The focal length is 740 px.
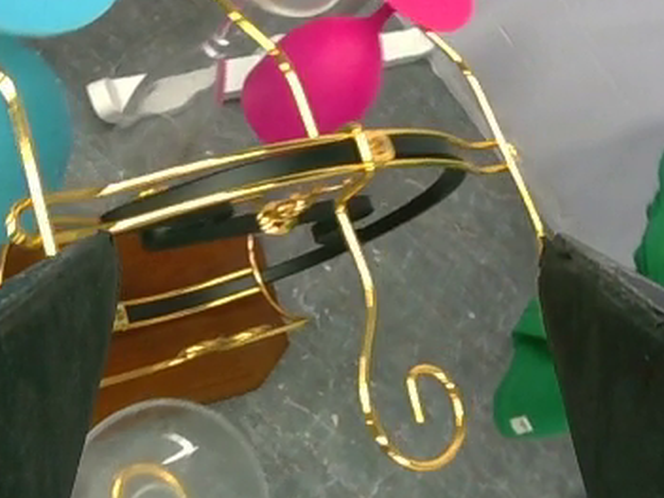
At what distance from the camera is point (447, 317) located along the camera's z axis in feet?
2.201

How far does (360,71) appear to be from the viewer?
460 millimetres

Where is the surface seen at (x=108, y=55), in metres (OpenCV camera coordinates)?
(-0.183, -0.158, 0.591)

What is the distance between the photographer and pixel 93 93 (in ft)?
1.783

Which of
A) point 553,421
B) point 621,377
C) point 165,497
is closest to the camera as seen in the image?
point 621,377

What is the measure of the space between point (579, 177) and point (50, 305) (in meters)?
0.682

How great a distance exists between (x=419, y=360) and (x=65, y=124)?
0.382 m

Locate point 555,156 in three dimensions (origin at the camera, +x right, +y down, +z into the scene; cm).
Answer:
(22.4, -9.3, 73.4)

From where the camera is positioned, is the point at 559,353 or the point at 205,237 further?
the point at 205,237

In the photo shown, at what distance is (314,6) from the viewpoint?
33.3 centimetres

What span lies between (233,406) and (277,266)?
0.105 m

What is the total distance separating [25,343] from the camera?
105 mm

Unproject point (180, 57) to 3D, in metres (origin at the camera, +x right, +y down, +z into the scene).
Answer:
(-0.131, -0.165, 0.624)

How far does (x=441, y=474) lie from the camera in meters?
0.614

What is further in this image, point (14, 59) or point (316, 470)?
point (316, 470)

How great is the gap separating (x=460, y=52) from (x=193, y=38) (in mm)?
280

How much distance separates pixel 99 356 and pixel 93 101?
44.6 cm

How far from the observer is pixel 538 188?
767 mm

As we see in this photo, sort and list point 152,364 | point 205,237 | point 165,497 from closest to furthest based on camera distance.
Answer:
point 165,497
point 205,237
point 152,364

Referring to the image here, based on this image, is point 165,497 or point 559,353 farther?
point 165,497

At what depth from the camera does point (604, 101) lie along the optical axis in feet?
2.192

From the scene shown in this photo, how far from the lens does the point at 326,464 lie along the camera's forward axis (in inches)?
22.39

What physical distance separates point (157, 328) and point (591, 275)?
1.421 ft
